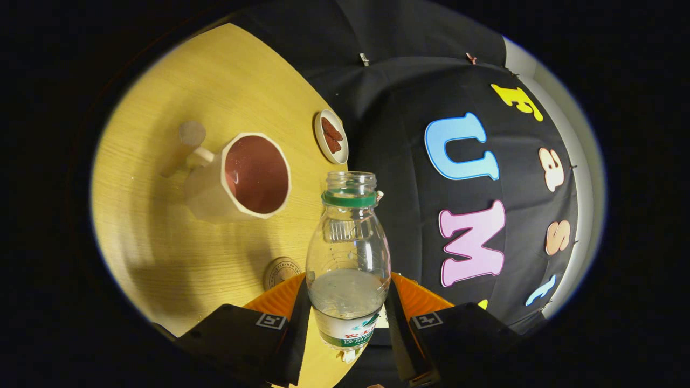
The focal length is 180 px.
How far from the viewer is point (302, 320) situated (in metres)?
0.07

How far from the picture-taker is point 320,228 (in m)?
0.10

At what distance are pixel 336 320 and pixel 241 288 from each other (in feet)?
0.47

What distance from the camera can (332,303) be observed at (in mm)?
96

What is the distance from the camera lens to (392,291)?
10.3 cm

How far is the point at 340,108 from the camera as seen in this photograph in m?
0.81

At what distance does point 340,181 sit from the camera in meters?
0.09

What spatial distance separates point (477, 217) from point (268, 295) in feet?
2.28

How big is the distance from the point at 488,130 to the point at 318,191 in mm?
774

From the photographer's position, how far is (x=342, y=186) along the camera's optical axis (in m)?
0.09

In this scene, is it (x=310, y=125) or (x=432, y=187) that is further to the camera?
(x=432, y=187)

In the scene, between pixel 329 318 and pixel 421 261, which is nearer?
pixel 329 318

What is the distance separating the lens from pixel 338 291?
9.5 centimetres

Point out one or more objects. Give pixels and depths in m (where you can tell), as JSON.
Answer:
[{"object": "cream mug", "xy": [242, 178]}, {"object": "wooden table", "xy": [161, 258]}, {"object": "small white dish", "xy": [331, 136], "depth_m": 0.532}, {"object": "clear plastic bottle", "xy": [347, 253]}, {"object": "round wooden coaster", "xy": [281, 272], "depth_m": 0.237}]

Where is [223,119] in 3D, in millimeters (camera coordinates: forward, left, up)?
(188, 192, 143)

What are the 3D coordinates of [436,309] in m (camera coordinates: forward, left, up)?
(0.074, -0.050, -0.072)

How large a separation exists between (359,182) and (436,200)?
59.4cm

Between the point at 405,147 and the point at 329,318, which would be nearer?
the point at 329,318
